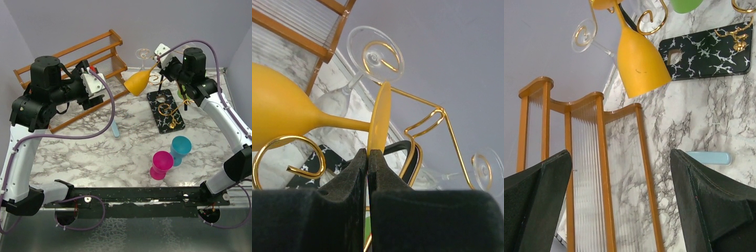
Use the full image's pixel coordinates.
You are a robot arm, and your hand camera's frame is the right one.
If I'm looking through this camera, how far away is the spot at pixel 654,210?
53.6 centimeters

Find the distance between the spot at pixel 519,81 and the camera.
56.2 centimeters

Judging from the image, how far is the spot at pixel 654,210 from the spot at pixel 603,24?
62.9 centimeters

